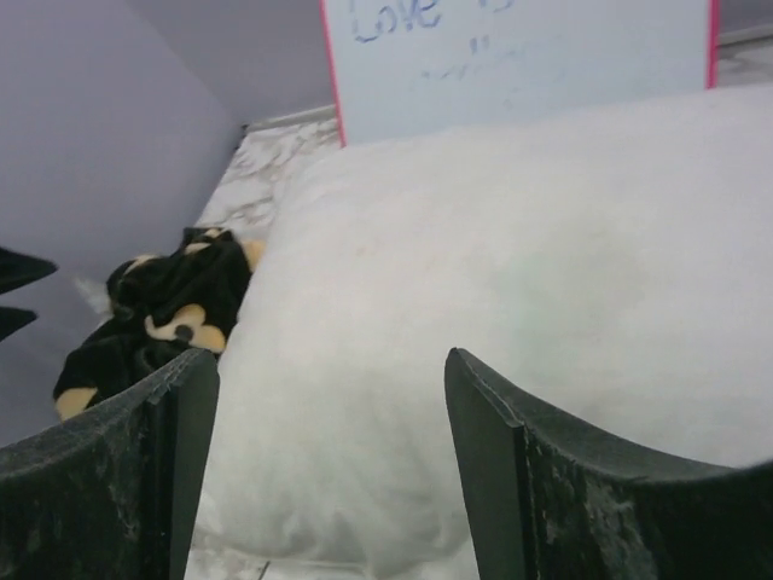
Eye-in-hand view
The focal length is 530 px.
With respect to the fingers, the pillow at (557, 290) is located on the right.
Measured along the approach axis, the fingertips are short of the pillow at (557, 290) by 0.088 meters.
